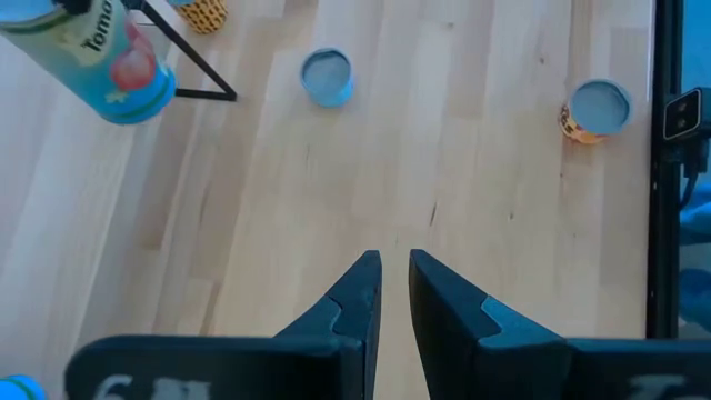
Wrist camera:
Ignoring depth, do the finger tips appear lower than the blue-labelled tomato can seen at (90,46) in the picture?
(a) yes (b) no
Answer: (a) yes
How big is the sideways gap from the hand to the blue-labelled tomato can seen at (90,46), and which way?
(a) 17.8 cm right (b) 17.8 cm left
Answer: (b) 17.8 cm left
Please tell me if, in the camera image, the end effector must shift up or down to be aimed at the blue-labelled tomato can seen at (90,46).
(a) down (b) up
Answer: (b) up
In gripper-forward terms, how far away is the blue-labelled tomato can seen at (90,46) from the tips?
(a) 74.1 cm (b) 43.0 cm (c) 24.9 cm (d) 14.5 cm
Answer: (d) 14.5 cm
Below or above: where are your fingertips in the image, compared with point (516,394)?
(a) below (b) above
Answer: (b) above
